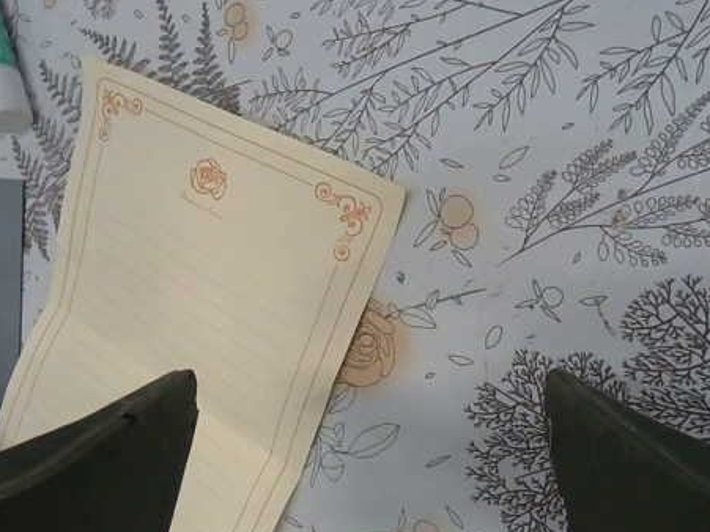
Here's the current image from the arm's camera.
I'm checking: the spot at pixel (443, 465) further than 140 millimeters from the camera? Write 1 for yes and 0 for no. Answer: 1
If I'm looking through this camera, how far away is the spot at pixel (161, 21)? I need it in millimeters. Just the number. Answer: 240
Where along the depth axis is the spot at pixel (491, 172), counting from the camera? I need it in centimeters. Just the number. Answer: 17.4
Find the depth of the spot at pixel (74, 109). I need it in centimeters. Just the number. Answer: 26.6
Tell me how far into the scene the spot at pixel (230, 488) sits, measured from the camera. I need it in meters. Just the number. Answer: 0.223
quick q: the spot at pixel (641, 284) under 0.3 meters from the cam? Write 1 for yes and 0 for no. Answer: 1
